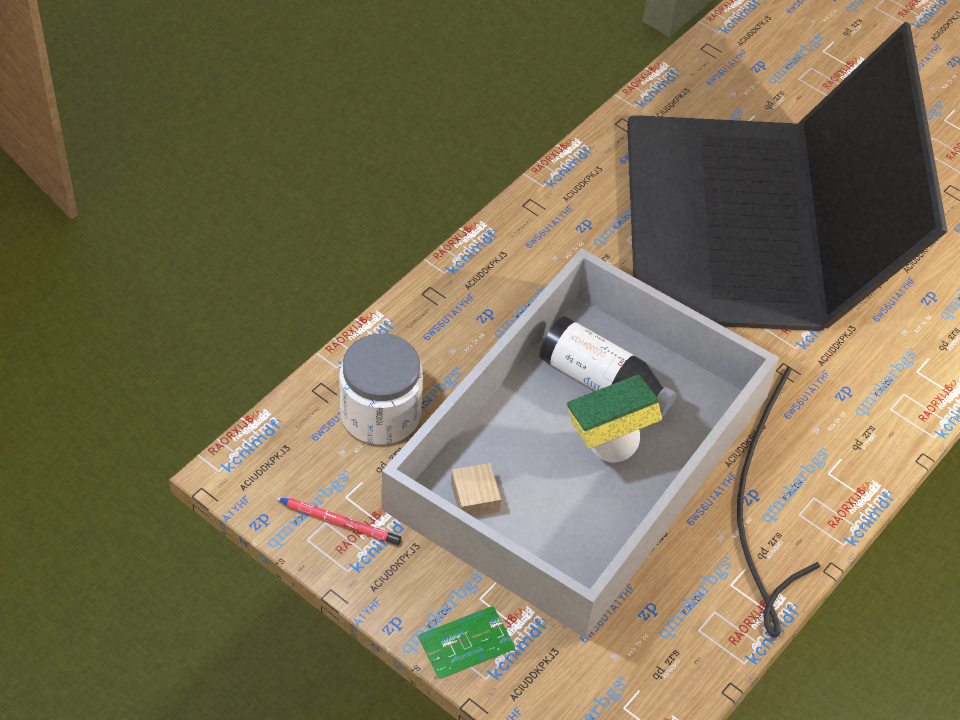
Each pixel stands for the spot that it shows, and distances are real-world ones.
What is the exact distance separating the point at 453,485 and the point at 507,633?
0.588 ft

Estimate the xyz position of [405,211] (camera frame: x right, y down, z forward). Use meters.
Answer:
(-0.127, -0.253, 3.073)

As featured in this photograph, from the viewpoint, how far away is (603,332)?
2.08 m

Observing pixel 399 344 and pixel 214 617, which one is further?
pixel 214 617

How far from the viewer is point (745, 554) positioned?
6.251 feet

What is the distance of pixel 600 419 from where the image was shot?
188.7cm

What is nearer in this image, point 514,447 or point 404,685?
point 514,447

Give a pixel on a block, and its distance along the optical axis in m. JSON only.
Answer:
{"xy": [476, 490], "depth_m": 1.909}

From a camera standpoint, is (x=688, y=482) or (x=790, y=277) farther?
(x=790, y=277)

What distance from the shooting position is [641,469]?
6.450ft

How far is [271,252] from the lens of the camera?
3.00 m

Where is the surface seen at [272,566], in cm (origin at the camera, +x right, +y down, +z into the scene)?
(-21.7, 21.6, 188.8)

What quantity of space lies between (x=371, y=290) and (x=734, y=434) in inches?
43.50

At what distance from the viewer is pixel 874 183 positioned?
209.1 cm

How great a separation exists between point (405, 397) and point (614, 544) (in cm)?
27.1

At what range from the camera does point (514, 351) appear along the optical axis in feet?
6.58

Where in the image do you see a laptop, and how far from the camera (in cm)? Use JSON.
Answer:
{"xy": [789, 200], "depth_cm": 220.3}

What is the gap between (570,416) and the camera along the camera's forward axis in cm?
193.4

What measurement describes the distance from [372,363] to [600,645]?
1.252 feet
